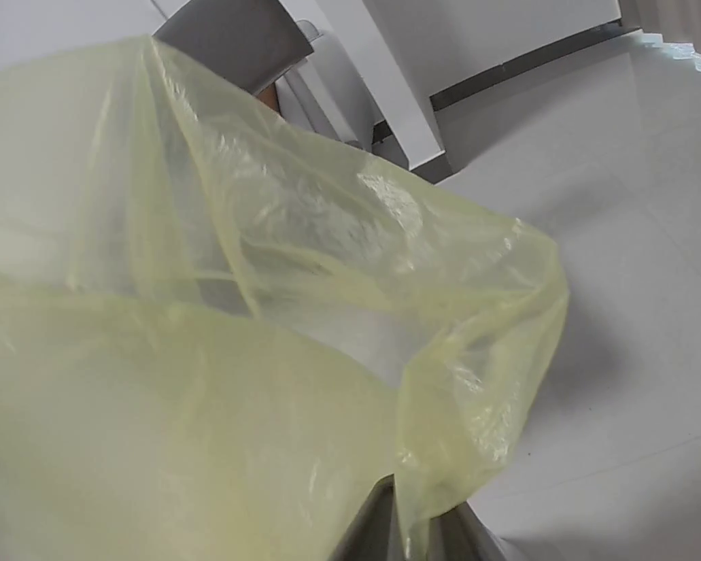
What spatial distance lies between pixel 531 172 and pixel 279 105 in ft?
2.681

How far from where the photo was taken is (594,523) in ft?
1.188

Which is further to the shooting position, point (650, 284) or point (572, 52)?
point (572, 52)

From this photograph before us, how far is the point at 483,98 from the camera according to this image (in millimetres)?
1532

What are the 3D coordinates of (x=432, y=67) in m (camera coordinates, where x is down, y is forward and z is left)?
(-1.057, 1.567, -0.373)

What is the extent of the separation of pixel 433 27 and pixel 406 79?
693 millimetres

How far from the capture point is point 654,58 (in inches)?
39.54

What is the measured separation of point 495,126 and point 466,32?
57.8cm

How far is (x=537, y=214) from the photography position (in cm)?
83.5

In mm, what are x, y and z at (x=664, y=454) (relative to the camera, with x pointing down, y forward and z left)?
(257, 354, -451)

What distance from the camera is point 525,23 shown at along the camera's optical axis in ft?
4.390

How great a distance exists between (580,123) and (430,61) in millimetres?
875

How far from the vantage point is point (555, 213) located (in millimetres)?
803

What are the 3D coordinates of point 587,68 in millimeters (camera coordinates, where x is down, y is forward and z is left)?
(-973, 1218, -1013)

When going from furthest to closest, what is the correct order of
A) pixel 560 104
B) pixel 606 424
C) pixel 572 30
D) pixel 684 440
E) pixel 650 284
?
pixel 572 30, pixel 560 104, pixel 650 284, pixel 606 424, pixel 684 440

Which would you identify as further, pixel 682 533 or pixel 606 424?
pixel 606 424

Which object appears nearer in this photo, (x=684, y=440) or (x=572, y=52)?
(x=684, y=440)

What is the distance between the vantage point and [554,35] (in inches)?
52.87

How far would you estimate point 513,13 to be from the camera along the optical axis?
132.2 cm

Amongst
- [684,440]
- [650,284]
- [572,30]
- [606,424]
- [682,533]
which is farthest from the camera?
[572,30]

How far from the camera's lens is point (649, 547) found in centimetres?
29.1

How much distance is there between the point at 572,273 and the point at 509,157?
589 mm

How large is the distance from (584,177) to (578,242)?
10.33 inches
